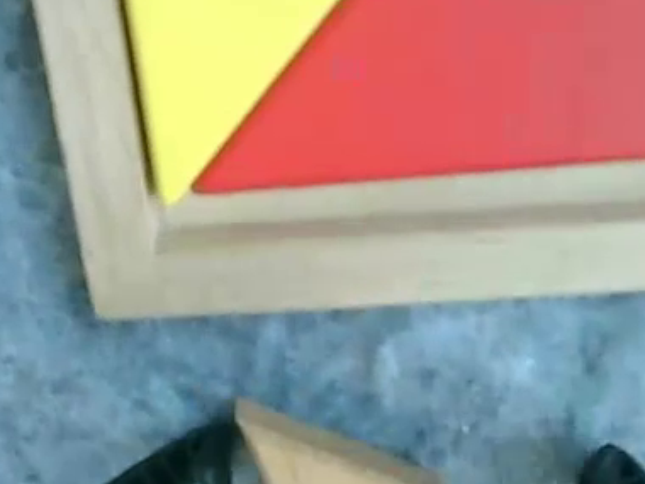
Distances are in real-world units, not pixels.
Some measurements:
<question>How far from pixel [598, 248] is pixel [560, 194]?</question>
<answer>It comes to 0.008 m.</answer>
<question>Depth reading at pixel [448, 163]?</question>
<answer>About 0.092 m from the camera.</answer>
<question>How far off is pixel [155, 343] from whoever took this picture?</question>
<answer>0.109 m from the camera.</answer>
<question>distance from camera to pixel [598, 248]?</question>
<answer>It's about 0.097 m away.</answer>
